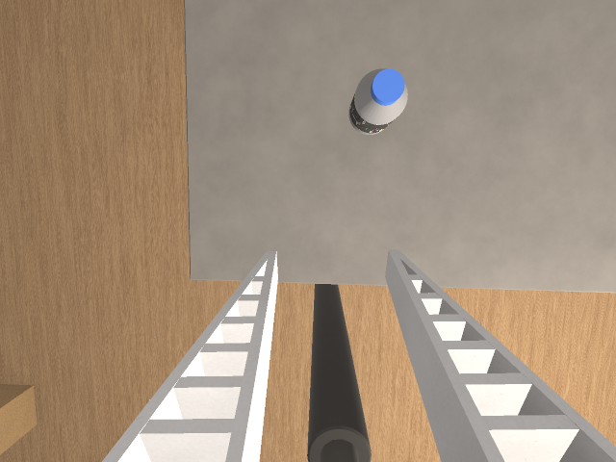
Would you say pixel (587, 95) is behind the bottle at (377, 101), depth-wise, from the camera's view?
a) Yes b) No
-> a
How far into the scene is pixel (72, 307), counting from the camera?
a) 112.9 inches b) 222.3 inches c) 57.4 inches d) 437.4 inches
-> c
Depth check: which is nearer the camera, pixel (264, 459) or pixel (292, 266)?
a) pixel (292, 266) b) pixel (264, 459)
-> a
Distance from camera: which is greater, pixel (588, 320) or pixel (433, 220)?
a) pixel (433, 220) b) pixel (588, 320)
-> b
